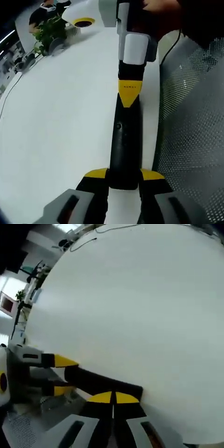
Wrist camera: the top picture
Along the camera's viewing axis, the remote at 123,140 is 12.6 cm out.
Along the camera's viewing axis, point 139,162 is 11.5 cm out.
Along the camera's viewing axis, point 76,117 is 16.9 cm out.
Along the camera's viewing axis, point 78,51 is 33.4 cm out.
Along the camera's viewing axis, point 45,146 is 14.9 cm out.
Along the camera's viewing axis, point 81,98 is 19.0 cm out.
